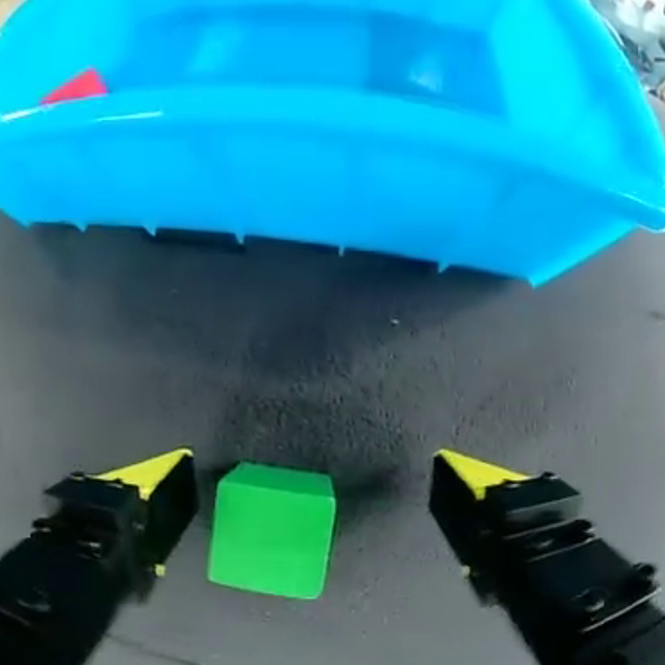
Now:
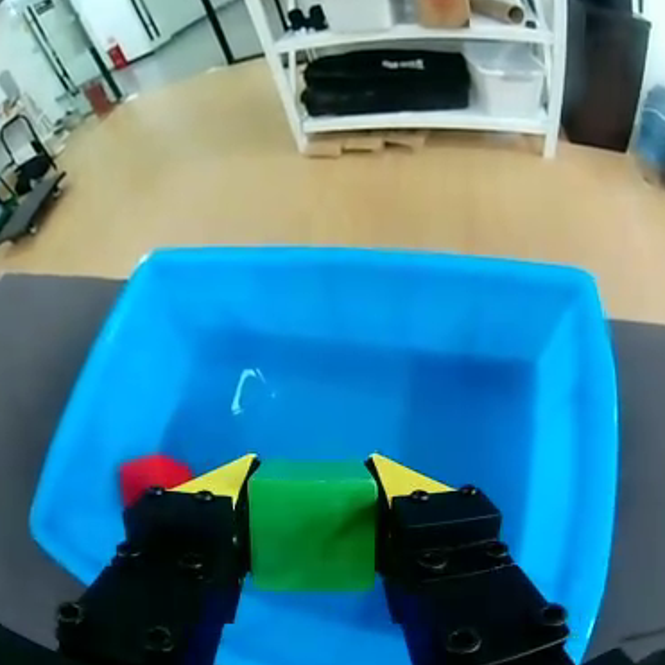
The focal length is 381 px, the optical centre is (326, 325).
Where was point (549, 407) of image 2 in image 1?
[511, 48]
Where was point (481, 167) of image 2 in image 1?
hidden
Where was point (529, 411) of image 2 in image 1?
[489, 66]
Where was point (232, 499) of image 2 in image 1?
on the gripper
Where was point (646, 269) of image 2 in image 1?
hidden
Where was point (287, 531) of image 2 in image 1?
moved
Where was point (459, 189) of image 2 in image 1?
hidden
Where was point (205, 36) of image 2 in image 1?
out of view
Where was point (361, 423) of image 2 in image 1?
[320, 54]
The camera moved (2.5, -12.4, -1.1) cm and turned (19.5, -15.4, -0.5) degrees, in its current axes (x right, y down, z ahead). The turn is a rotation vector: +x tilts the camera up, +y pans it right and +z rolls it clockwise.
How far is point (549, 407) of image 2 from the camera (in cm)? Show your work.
In image 1: (511, 48)
Lens distortion: too large to triangulate
Depth ≈ 14.9 cm
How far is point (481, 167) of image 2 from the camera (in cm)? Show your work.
In image 1: hidden, so can't triangulate
Depth ≈ 129.3 cm
